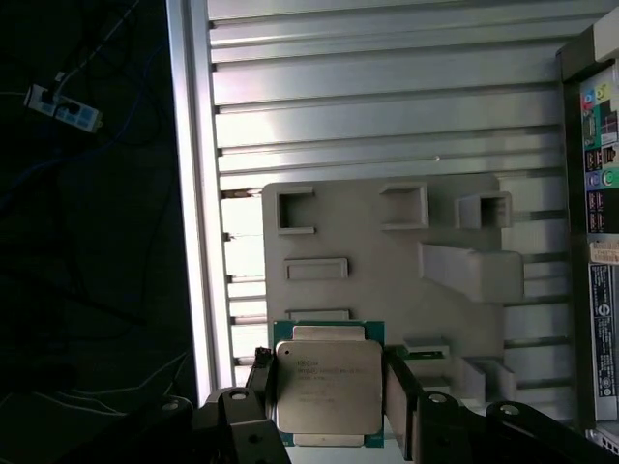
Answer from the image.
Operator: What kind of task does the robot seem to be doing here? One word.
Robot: Assembly
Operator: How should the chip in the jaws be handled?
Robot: Grip gently by the edges, don't touch the contacts
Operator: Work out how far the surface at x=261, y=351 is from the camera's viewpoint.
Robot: It's roughly 15.3 cm from the lens.
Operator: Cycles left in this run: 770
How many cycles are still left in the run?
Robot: 770 cycles
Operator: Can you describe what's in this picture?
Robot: A dark gripper holds a square processor above a grey fixture with raised holders on a ribbed metal table, with part of a computer at the right edge and cables on the dark floor at left.
